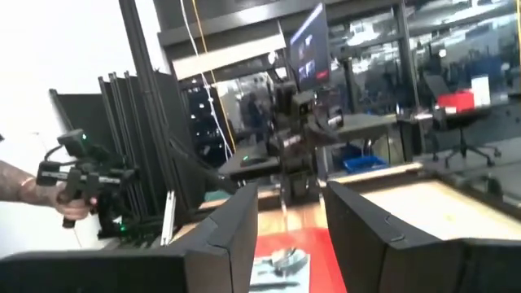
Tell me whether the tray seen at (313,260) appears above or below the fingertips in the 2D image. Below.
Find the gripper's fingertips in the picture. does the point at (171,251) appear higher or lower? Lower.
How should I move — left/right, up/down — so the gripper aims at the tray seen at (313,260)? Right: 74 millimeters, down: 296 millimeters.
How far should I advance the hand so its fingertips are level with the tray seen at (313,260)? 270 millimeters.
